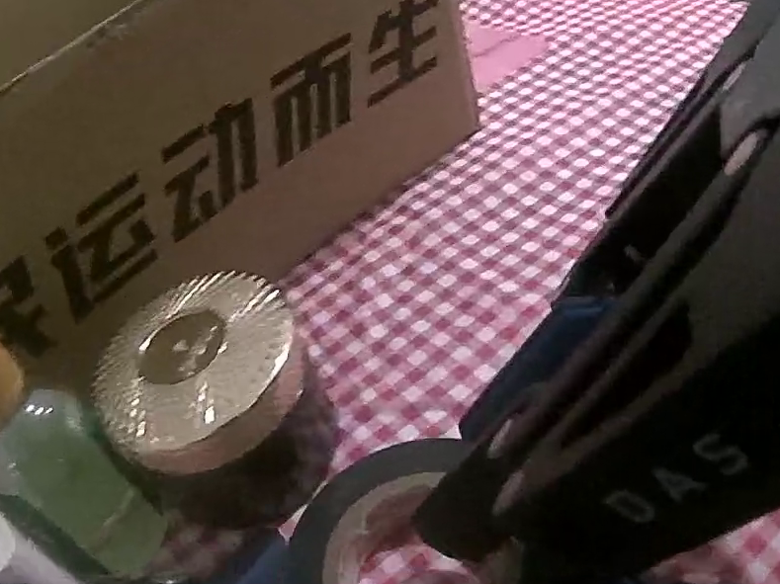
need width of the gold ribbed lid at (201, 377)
0.054 m
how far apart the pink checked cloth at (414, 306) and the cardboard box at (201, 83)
0.094 m
